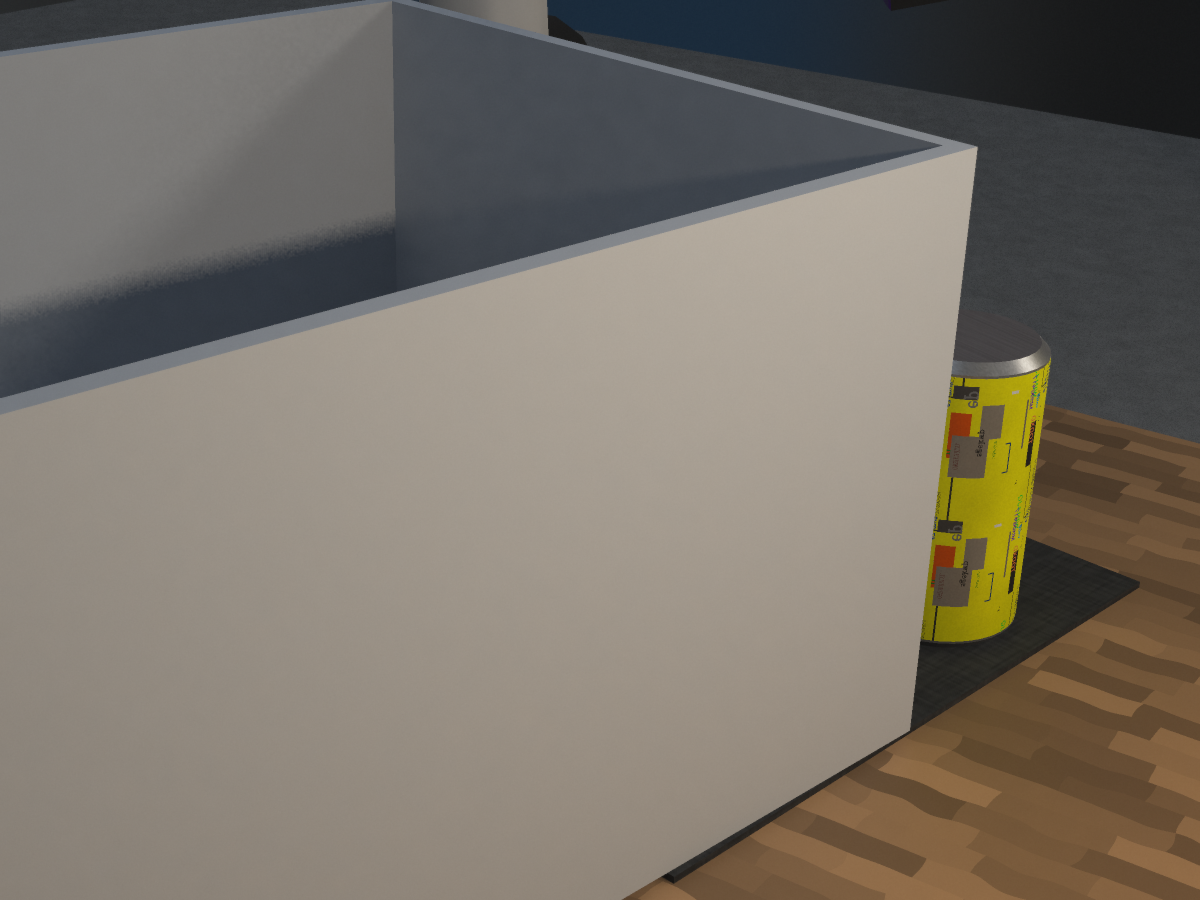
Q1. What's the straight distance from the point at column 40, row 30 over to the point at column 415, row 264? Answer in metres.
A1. 5.381 m

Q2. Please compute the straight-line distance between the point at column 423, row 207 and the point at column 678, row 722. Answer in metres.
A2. 0.307 m

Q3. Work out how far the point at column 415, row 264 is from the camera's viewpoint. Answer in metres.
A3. 0.821 m

